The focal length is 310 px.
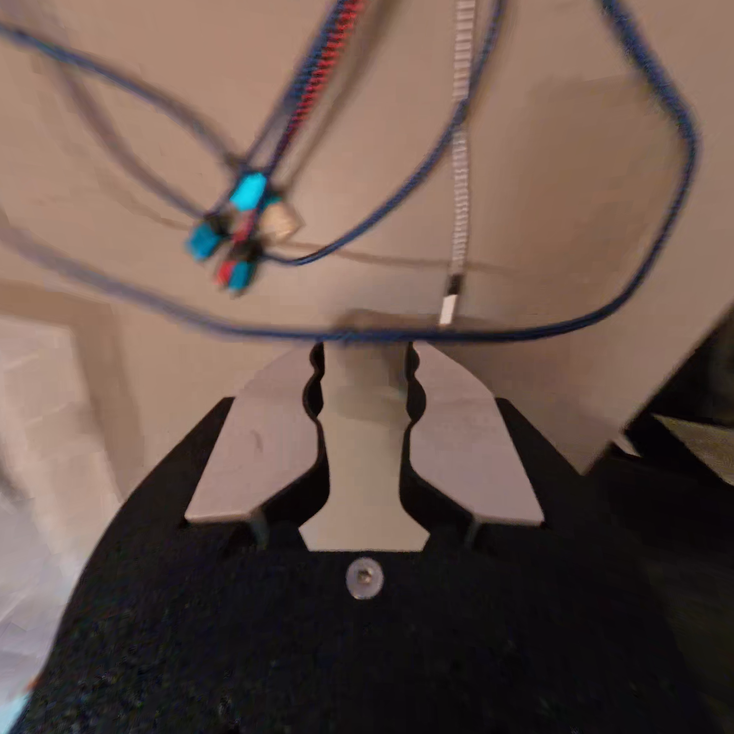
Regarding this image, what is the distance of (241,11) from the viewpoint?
4.29 inches

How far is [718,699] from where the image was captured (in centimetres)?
18.5

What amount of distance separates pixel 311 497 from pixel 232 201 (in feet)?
0.42

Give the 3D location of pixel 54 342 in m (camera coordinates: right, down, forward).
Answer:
(-0.178, -0.014, 0.176)

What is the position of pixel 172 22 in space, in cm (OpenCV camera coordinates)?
(-7.1, -12.6, 11.2)

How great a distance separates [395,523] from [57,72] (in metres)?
0.29

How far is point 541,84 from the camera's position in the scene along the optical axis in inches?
4.27

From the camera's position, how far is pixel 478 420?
84 millimetres

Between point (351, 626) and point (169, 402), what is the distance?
195 millimetres

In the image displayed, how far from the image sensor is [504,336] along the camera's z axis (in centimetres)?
14.6

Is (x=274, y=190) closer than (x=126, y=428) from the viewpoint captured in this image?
Yes

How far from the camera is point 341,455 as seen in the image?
0.655ft

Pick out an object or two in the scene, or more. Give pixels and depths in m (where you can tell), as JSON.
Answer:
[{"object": "white braided cable", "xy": [458, 159]}, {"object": "silver plug", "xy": [449, 309], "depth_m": 0.147}, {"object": "blue braided usb cable", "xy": [593, 319]}]

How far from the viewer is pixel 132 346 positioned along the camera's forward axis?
0.18 metres

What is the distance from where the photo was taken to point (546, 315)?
5.69 inches

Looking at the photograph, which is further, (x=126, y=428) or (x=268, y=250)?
(x=126, y=428)

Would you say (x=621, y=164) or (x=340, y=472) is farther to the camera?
(x=340, y=472)

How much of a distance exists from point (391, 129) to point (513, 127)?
45 millimetres
